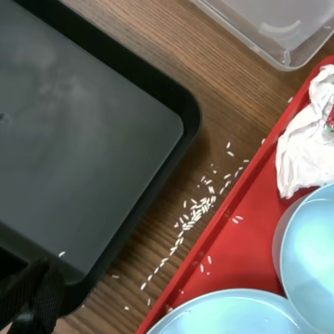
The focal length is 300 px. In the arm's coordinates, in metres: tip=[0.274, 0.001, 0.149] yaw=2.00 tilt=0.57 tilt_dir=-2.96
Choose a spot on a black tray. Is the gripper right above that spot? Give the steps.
Black tray: at (30, 122)
Where the gripper would land: (174, 224)
Gap right in the image ≈ -0.116 m
Gap up in the image ≈ 0.082 m
Image right, in the arm's axes = (cos(yaw), sin(yaw)) = (cos(2.00), sin(2.00)) = (-0.416, 0.909)
Image up, in the arm's axes = (-sin(yaw), cos(yaw)) = (-0.909, -0.416)
Move = gap right × image right + gap up × image up = -0.116 × (-0.416, 0.909) + 0.082 × (-0.909, -0.416) = (-0.026, -0.140) m
Goal = tip + move = (0.274, 0.001) + (-0.026, -0.140) = (0.248, -0.139) m
Distance to move = √((-0.026)² + (-0.140)²) = 0.142 m
Lined up (within 0.02 m)? 0.142 ≥ 0.02, so no
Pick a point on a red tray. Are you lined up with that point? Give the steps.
Red tray: at (243, 213)
Where the gripper would land: (174, 224)
Gap right in the image ≈ 0.058 m
Gap up in the image ≈ 0.010 m
Image right, in the arm's axes = (cos(yaw), sin(yaw)) = (cos(2.00), sin(2.00)) = (-0.416, 0.909)
Image up, in the arm's axes = (-sin(yaw), cos(yaw)) = (-0.909, -0.416)
Move = gap right × image right + gap up × image up = 0.058 × (-0.416, 0.909) + 0.010 × (-0.909, -0.416) = (-0.033, 0.049) m
Goal = tip + move = (0.274, 0.001) + (-0.033, 0.049) = (0.241, 0.050) m
Distance to move = √((-0.033)² + 0.049²) = 0.059 m
Lined up (within 0.02 m)? 0.059 ≥ 0.02, so no
